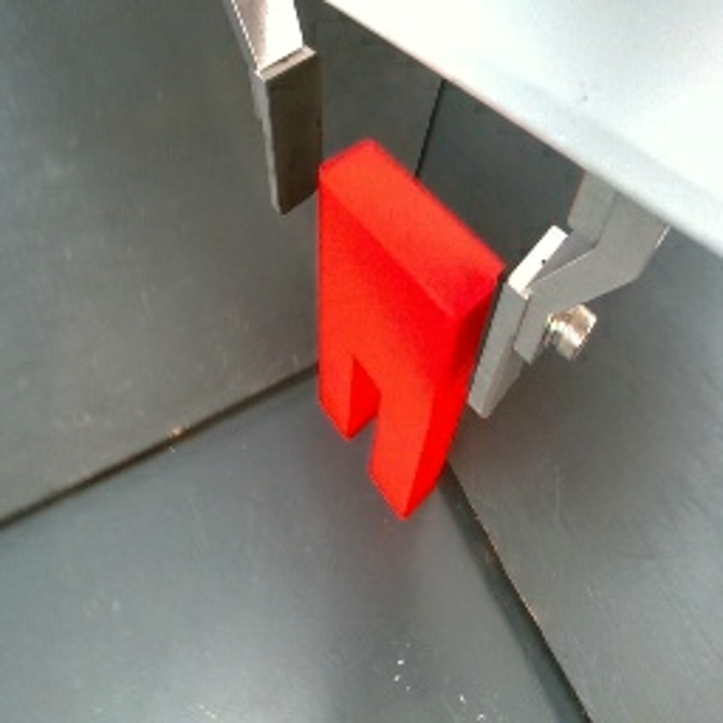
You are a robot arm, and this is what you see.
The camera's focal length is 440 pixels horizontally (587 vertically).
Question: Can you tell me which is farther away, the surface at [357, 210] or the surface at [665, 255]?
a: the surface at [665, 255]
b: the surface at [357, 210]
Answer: a

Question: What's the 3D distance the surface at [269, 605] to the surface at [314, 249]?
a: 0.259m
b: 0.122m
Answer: b

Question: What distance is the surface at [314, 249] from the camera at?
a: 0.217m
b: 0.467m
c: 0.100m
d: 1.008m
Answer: a

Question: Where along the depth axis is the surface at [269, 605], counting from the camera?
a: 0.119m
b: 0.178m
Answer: b

